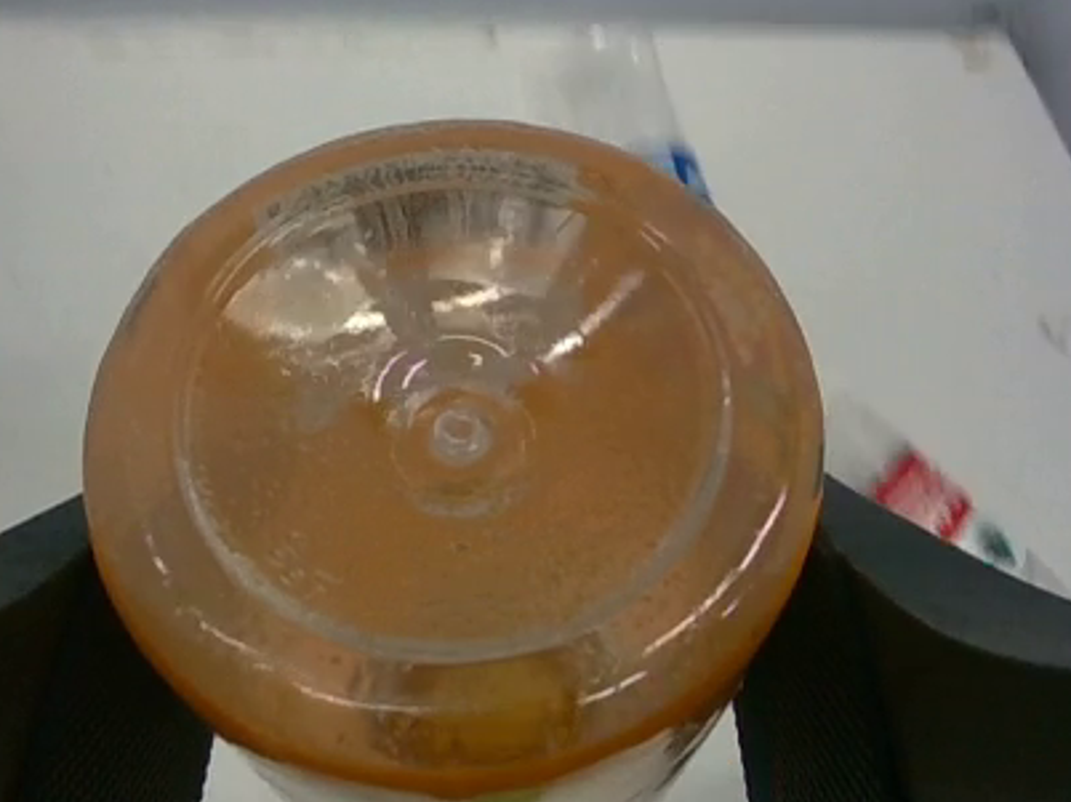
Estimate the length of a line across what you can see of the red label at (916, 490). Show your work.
True span: about 4.5 cm
Opposite edges: (889, 472), (962, 521)
Span in the image = sqrt((962 - 889)^2 + (521 - 472)^2) = 88 px
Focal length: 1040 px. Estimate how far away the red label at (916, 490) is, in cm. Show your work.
Distance = focal length * true span / span in the image = 1040 * 4.5 / 88 = 53.2 cm
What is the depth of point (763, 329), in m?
0.100
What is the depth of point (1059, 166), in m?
0.764
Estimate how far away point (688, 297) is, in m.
0.101
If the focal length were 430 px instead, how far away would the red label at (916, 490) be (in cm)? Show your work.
Distance = focal length * true span / span in the image = 430 * 4.5 / 88 = 22.0 cm
